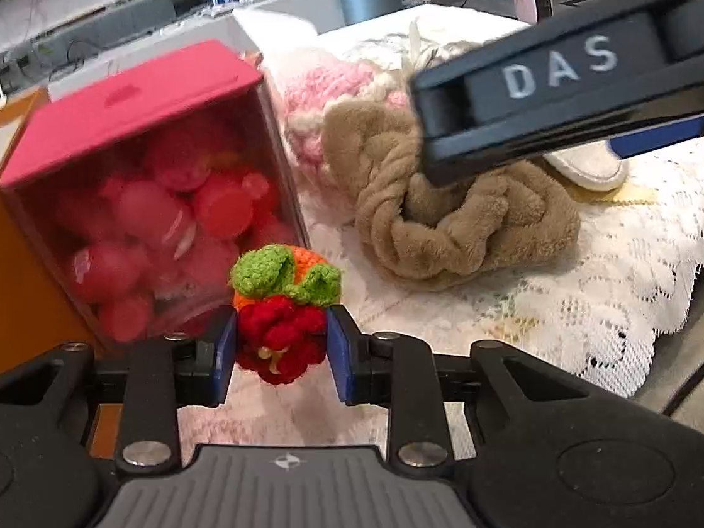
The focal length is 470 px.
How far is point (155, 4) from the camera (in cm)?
176.7
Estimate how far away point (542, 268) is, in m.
0.20
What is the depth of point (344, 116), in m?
0.25
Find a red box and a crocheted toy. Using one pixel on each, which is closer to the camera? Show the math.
Red box: pixel (143, 180), depth ≈ 18.9 cm
Crocheted toy: pixel (285, 286), depth ≈ 13.2 cm
Compare the depths: 13.2 < 18.9
Closer: crocheted toy
